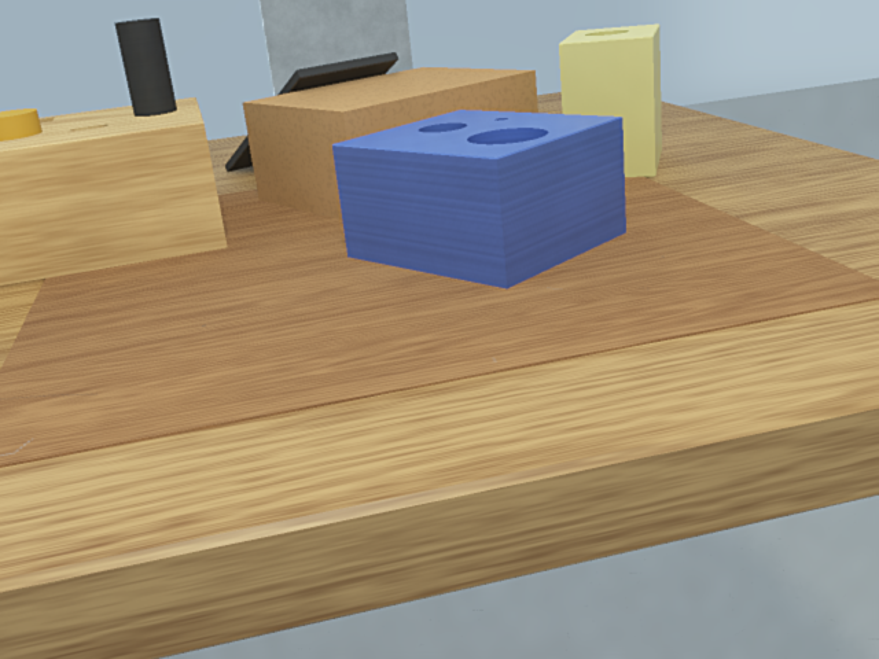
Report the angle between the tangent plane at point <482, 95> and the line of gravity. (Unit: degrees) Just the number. 0
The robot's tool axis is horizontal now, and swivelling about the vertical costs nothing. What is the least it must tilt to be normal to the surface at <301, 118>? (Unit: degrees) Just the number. 0
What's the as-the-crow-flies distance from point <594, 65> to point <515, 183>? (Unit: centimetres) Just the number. 15.9
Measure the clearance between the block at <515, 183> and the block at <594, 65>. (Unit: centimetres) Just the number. 6.8
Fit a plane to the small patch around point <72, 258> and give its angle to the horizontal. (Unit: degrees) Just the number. 90
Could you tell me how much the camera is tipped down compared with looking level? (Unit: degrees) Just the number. 21
